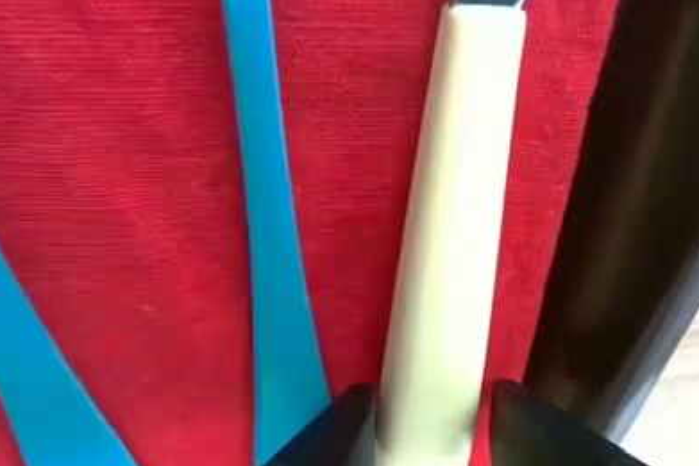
Compared with the jaws, is the red napkin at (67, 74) on the left or the right?
(A) right
(B) left
=> B
In the wrist-mounted camera's picture, how far above or below the tool's aim does the red napkin appear?
(A) 2.3 in down
(B) 2.3 in up
=> B
